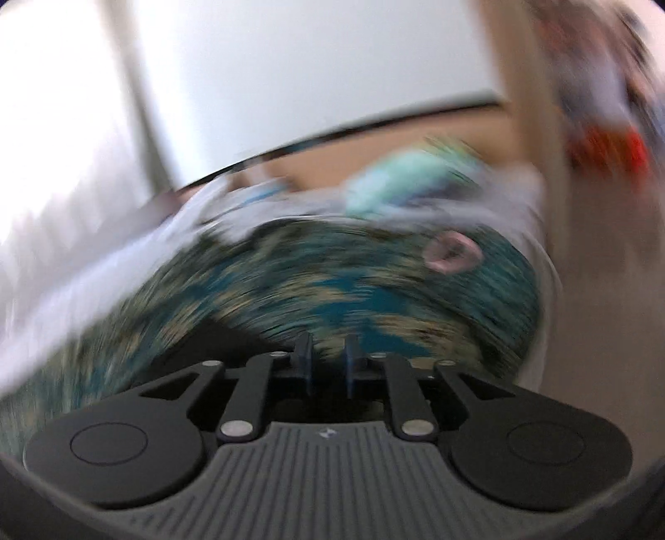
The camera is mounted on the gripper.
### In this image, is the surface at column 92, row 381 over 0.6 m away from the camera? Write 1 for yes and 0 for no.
0

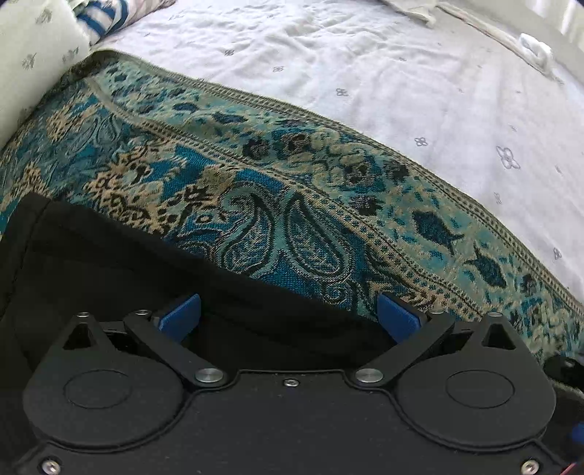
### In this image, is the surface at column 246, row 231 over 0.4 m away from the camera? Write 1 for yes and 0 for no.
0

